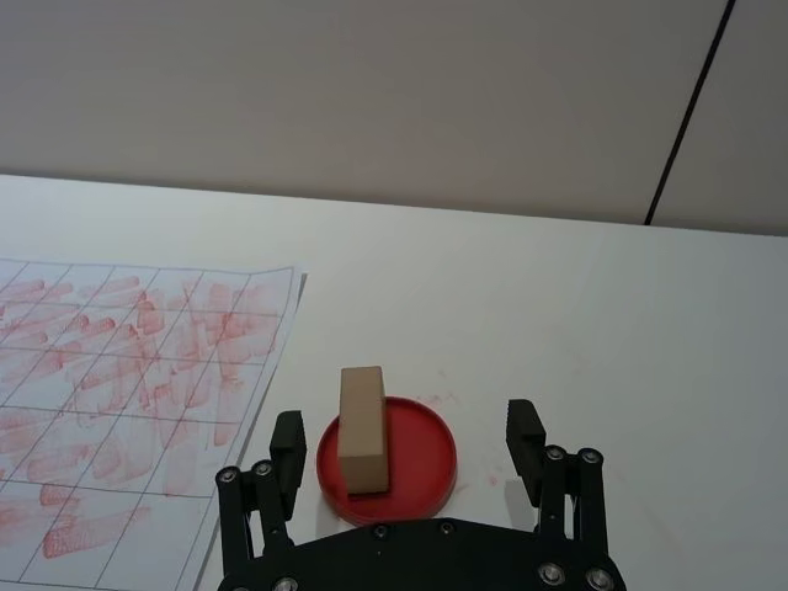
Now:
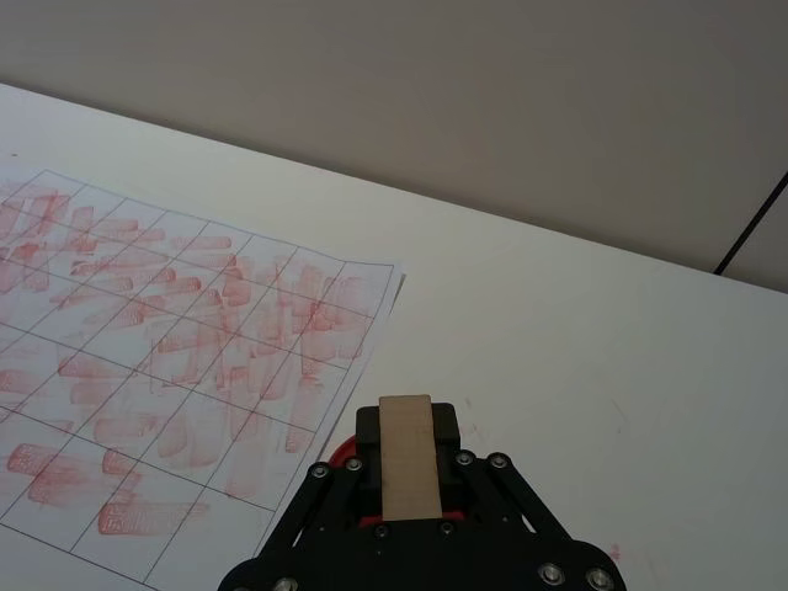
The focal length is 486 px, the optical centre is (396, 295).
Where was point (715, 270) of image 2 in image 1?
[645, 221]
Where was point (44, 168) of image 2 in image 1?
out of view
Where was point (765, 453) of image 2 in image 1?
[711, 368]
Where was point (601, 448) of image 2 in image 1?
[568, 392]
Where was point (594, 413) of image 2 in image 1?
[556, 363]
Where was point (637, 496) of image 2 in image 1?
[607, 427]
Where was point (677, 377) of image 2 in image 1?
[625, 318]
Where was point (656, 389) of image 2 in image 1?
[608, 332]
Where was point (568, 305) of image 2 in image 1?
[517, 275]
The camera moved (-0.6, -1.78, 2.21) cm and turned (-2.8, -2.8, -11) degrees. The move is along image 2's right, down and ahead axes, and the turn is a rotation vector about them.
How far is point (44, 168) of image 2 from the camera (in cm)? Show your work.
Match in image 1: out of view, so can't triangulate
Depth: about 31.5 cm
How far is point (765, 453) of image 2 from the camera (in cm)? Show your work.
Match in image 1: (711, 368)
Lens distortion: small
With the camera's turn undone = (711, 368) rotated by (2.8, 2.8, 11) degrees = (724, 408)
Disparity in y = 408 - 453 = -45 px
Pixels from centre = 408 - 295 = 113 px
Depth = (focal length * move down - pixels from centre * move ahead) / disparity = (486 * (-1.78) - 113 * 2.21) / (-45) = (-865.08 - 249.73) / (-45) = -1114.81 / (-45) = 24.8 cm
